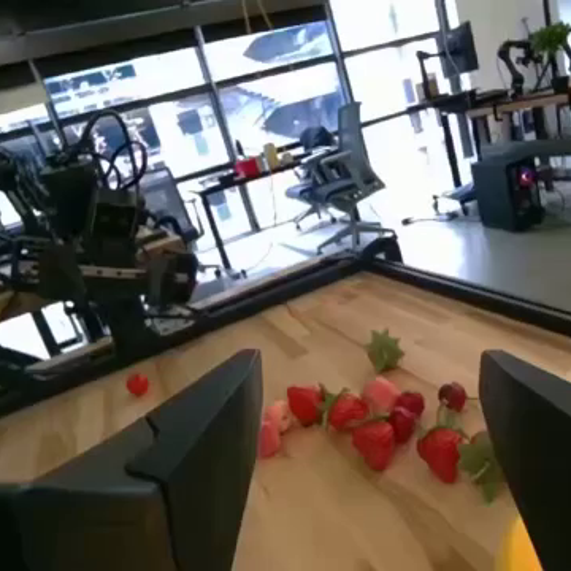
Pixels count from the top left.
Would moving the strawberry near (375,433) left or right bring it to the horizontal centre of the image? left
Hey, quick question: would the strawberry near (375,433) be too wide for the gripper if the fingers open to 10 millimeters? yes
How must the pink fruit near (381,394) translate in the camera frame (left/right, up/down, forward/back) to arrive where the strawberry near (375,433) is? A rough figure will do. 10 millimeters to the left, 16 millimeters down, 59 millimeters back
